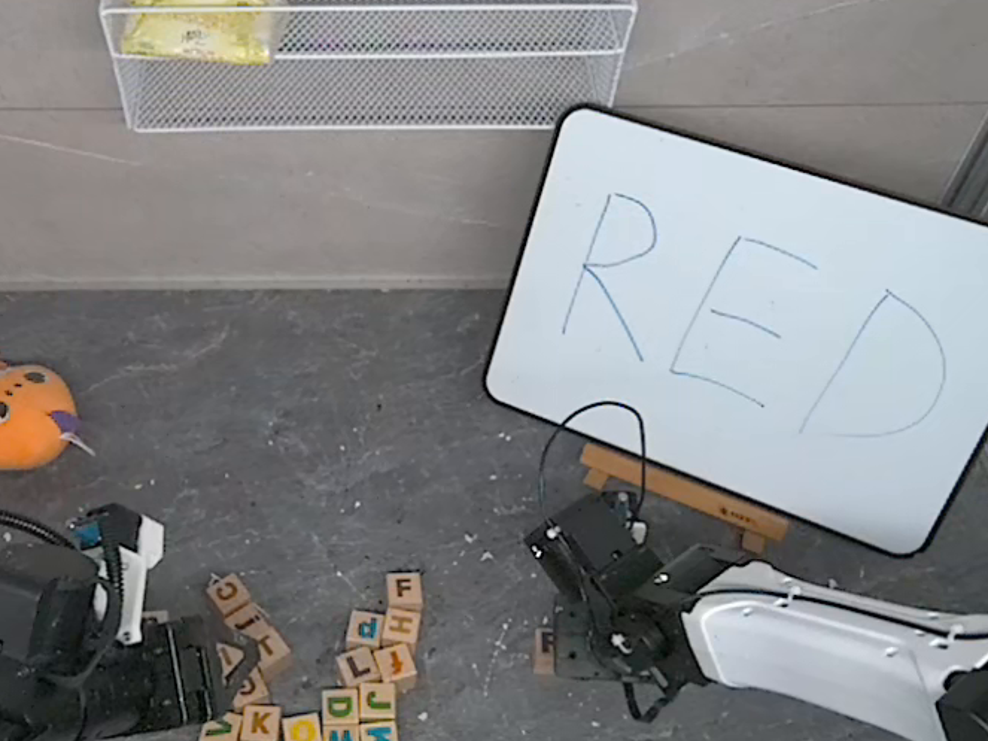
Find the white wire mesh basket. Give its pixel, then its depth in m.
(195, 52), 0.882 m
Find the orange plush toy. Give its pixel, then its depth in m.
(0, 413), 1.011 m
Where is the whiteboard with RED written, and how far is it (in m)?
(838, 357), 0.922 m
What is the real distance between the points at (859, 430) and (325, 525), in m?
0.479
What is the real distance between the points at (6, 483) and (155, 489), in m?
0.150
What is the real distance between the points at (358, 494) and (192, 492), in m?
0.162
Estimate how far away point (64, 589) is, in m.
0.601
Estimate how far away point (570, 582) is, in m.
0.761
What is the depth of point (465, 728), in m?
0.910
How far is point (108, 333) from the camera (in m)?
1.198
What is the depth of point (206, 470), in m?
1.081
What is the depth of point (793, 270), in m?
0.913
